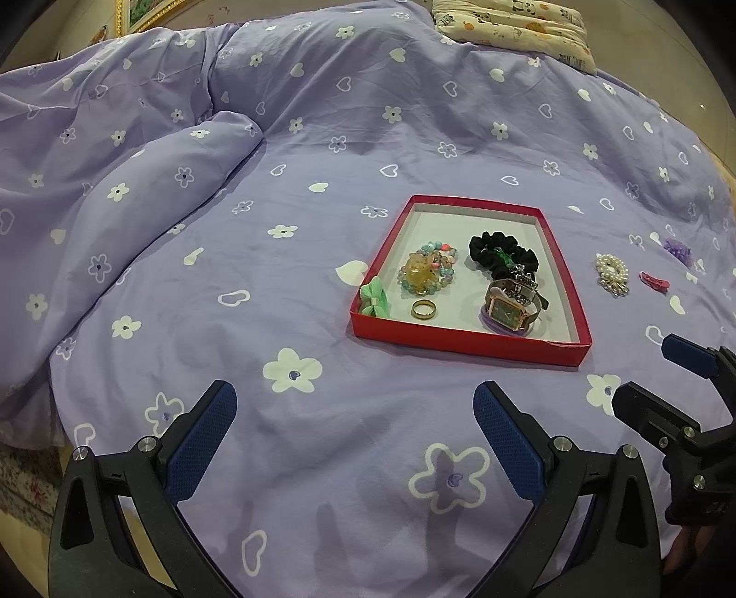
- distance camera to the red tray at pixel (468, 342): 8.2 in
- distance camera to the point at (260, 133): 24.1 in
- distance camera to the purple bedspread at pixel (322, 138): 22.3 in
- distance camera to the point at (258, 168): 23.0 in
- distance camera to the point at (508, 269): 10.8 in
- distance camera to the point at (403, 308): 10.8 in
